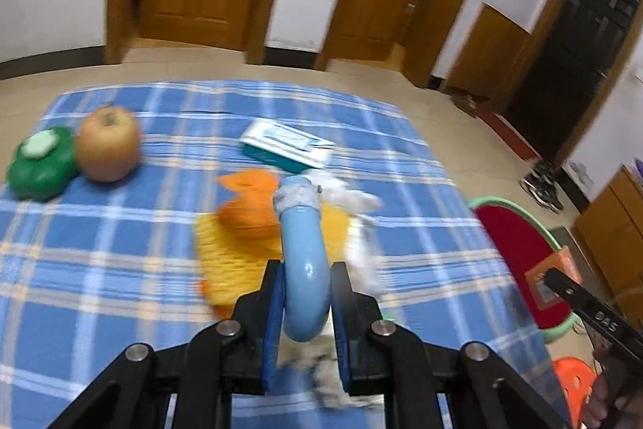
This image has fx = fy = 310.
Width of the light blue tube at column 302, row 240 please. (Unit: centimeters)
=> roughly 1.7 centimeters
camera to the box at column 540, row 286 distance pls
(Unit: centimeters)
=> roughly 22.4 centimeters
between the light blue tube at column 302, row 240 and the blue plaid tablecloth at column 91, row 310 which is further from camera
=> the blue plaid tablecloth
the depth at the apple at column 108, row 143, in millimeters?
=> roughly 212 millimeters
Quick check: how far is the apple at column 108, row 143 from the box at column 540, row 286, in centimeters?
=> roughly 41.3 centimeters
